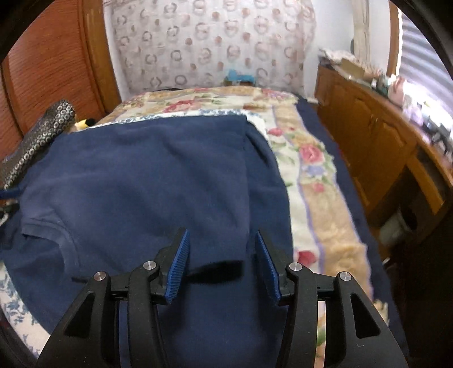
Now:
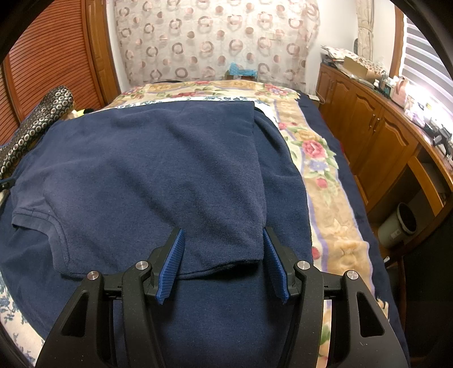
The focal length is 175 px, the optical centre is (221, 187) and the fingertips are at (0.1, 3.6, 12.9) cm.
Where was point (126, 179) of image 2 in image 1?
[129, 192]
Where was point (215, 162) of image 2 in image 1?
[206, 176]
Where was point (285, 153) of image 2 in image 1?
[272, 166]
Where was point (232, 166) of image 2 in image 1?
[222, 180]
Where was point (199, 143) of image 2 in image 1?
[193, 158]
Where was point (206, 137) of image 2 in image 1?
[199, 152]
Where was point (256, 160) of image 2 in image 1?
[244, 173]
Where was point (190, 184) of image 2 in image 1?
[184, 196]
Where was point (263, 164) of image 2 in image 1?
[251, 176]
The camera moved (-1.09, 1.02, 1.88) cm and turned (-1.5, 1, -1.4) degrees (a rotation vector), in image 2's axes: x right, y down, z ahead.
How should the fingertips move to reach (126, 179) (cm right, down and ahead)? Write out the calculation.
Same point in image 1: (129, 192)
Lens distortion: too large to triangulate
Estimated depth ≈ 14.3 cm
Right of the camera ≈ -8.6 cm
Down from the camera ≈ -0.7 cm
Offset = (right, down, depth) - fingertips = (-8.6, -0.7, 14.3) - (0.1, 3.6, 12.9) = (-8.7, -4.3, 1.4) cm
Is that point where the fingertips would close? no
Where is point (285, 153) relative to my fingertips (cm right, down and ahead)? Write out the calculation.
Same point in image 1: (272, 166)
Lens distortion: too large to triangulate
Estimated depth ≈ 17.2 cm
Right of the camera ≈ 6.7 cm
Down from the camera ≈ -3.5 cm
Offset = (right, down, depth) - fingertips = (6.7, -3.5, 17.2) - (0.1, 3.6, 12.9) = (6.6, -7.1, 4.3) cm
Is that point where the fingertips would close? no
